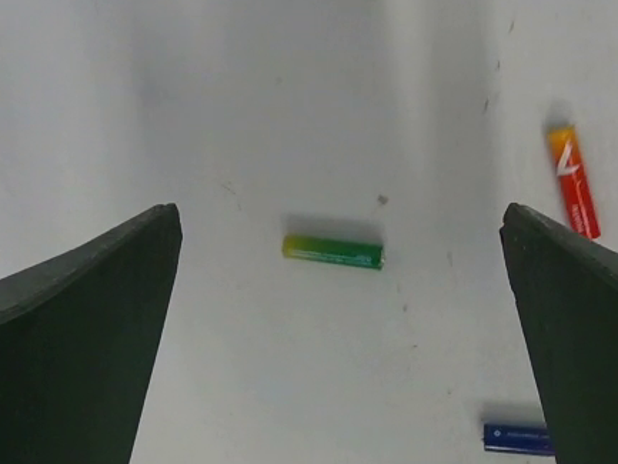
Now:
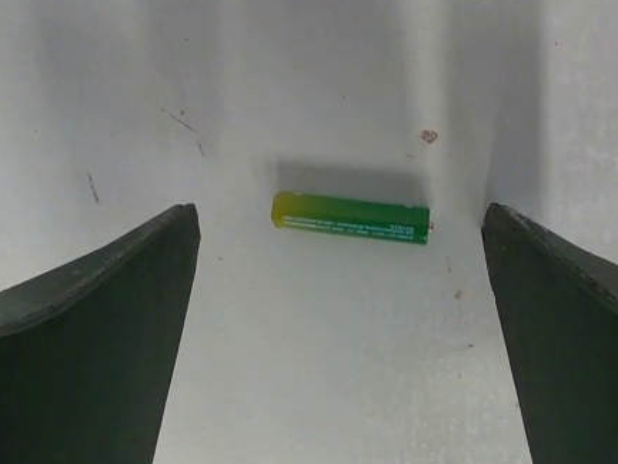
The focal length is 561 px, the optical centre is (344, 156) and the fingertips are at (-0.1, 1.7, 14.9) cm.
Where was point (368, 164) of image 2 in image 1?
[345, 217]
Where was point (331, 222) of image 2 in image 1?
[320, 253]
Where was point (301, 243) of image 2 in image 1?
[300, 269]
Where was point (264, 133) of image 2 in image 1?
[280, 196]
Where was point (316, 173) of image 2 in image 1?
[311, 223]
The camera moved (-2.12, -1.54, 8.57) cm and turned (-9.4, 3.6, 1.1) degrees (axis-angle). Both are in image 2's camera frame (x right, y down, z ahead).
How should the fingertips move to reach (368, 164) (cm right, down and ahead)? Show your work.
Same point in image 1: (345, 217)
Lens distortion: small
With the camera's turn undone = (345, 217) rotated by (9.4, -3.6, -1.1) degrees = (310, 125)
Shift in x = 310 − 368 = -58 px
Pixels from centre = 310 − 344 = -34 px
Depth = (focal length × move right − pixels from centre × move ahead) ÷ shift = (561 × (-2.12) − (-34) × 8.57) ÷ (-58) = (-1189.32 − (-291.38)) ÷ (-58) = -897.94 ÷ (-58) = 15.5 cm
Right of the camera = (x − centre x) × depth ÷ focal length = (368 − 344) × 15.5 ÷ 561 = 0.7 cm
Down from the camera = (y − centre y) × depth ÷ focal length = (164 − 156) × 15.5 ÷ 561 = 0.2 cm
From the fingertips = (right, down, depth) − fingertips = (0.7, 0.2, 15.5) − (-0.1, 1.7, 14.9) = (0.8, -1.5, 0.6) cm
Between the fingers? maybe
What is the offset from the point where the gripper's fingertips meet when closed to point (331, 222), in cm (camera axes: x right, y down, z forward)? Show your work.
Same point in image 1: (320, 253)
Lens distortion: small
With the camera's turn undone = (320, 253) rotated by (9.4, -3.6, -1.1) degrees = (286, 161)
Shift in y = 161 − 222 = -61 px
Pixels from centre = 161 − 156 = 5 px
Depth = (focal length × move down − pixels from centre × move ahead) ÷ shift = (561 × (-1.54) − 5 × 8.57) ÷ (-61) = (-863.94 − 42.85) ÷ (-61) = -906.79 ÷ (-61) = 14.9 cm
Right of the camera = (x − centre x) × depth ÷ focal length = (331 − 344) × 14.9 ÷ 561 = -0.3 cm
Down from the camera = (y − centre y) × depth ÷ focal length = (222 − 156) × 14.9 ÷ 561 = 1.8 cm
From the fingertips = (right, down, depth) − fingertips = (-0.3, 1.8, 14.9) − (-0.1, 1.7, 14.9) = (-0.2, 0.1, 0.0) cm
Between the fingers? yes
